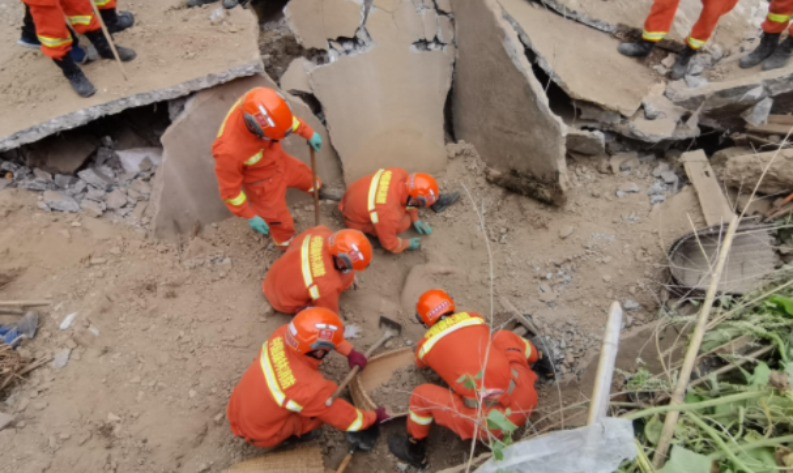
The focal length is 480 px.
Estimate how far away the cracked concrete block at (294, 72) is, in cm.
425.8
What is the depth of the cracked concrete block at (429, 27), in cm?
457.0
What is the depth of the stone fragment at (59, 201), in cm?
383.2
